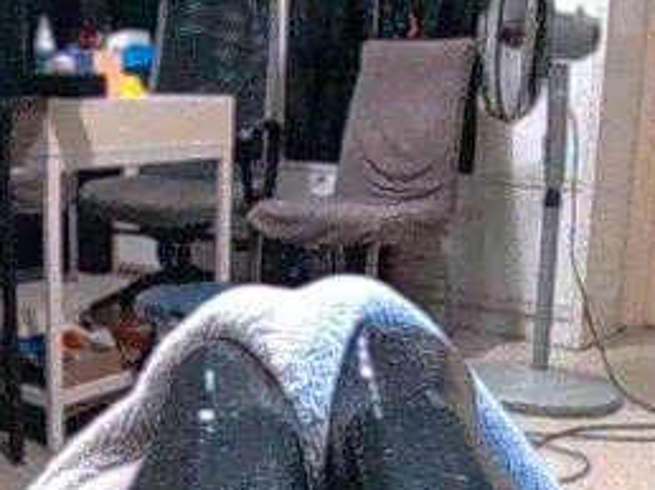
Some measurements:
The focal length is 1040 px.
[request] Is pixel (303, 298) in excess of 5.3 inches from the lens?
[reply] no
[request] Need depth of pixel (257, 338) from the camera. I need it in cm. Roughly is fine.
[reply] Pixel (257, 338) sits about 9 centimeters away.
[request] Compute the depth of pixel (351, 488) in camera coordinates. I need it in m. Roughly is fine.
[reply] 0.07 meters from the camera.
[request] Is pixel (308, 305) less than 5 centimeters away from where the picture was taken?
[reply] no
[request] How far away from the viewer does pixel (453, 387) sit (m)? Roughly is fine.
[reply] Around 0.08 meters.
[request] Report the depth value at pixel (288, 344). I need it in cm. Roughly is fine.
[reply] Around 9 centimeters.
